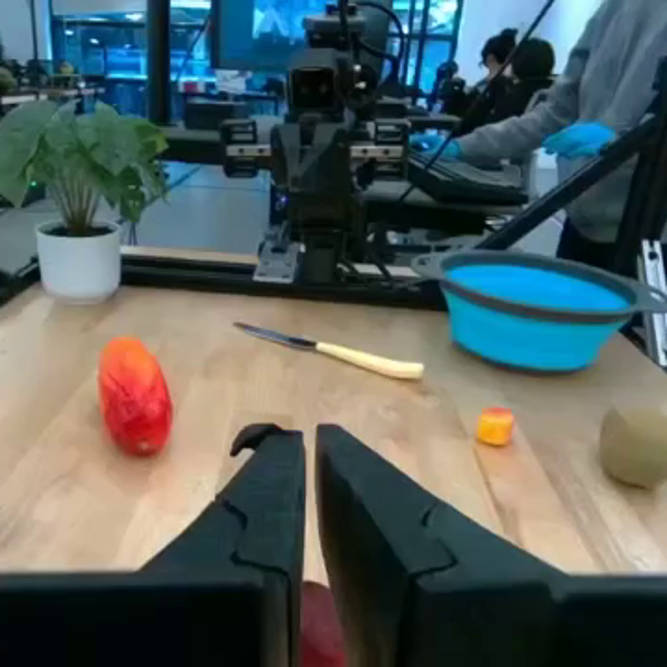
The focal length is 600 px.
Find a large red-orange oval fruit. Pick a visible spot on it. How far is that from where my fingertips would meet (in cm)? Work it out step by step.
Where the fingertips would meet: pixel (304, 444), depth ≈ 11.0 cm
Large red-orange oval fruit: pixel (136, 395), depth ≈ 42.4 cm
Ahead = object depth - fingertip depth = 42.4 - 11.0 = 31.4 cm
Right of the fingertips ≈ -9.0 cm
Down from the fingertips ≈ 2.1 cm
Straight-line distance = √(ahead² + right² + down²) = √(31.4² + (-9.0)² + 2.1²) = 32.7 cm
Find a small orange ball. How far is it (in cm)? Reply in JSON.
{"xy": [493, 432], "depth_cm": 46.2}
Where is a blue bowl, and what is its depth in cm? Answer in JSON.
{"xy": [543, 308], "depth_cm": 53.1}
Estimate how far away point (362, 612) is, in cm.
7.6
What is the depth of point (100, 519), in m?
0.374
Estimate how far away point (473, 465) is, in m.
0.443
